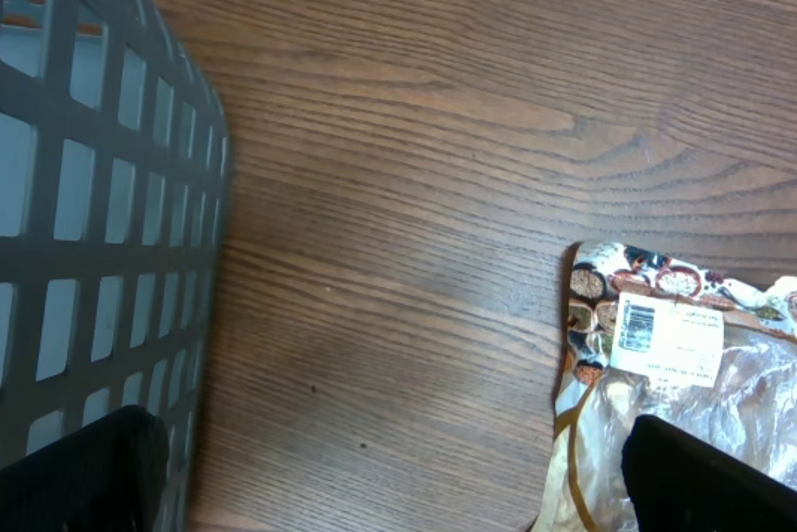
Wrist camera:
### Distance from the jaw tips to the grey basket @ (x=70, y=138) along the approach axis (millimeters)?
About 63 millimeters along the axis.

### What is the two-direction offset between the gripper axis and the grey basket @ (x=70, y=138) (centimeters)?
Move 8.7 centimeters to the left and 4.5 centimeters up.

